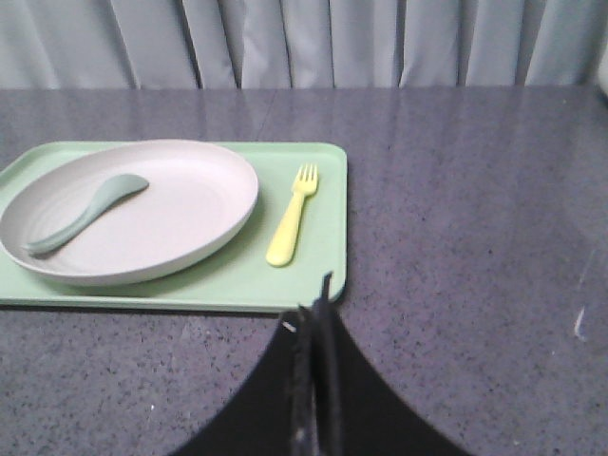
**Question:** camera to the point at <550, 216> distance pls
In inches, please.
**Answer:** 17.0 inches

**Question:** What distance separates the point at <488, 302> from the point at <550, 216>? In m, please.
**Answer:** 0.142 meters

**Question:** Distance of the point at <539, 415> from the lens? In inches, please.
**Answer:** 10.6 inches

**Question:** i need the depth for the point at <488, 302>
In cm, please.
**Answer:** 34.5 centimeters

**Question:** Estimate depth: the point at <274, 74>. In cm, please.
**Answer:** 75.2 centimeters

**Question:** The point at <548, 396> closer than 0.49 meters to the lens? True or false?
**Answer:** true

